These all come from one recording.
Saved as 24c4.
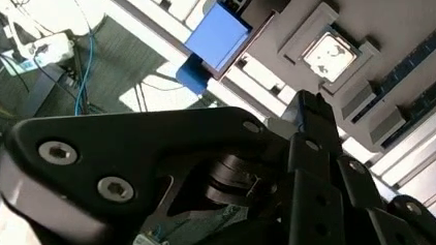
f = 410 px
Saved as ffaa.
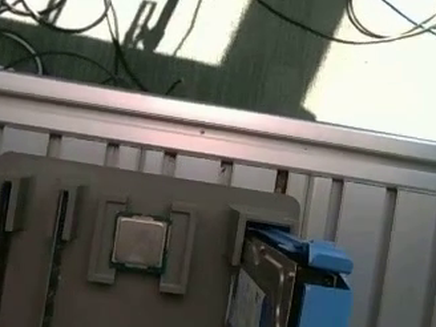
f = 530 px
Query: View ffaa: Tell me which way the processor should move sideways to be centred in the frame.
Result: Right.
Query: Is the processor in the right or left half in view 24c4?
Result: Right.
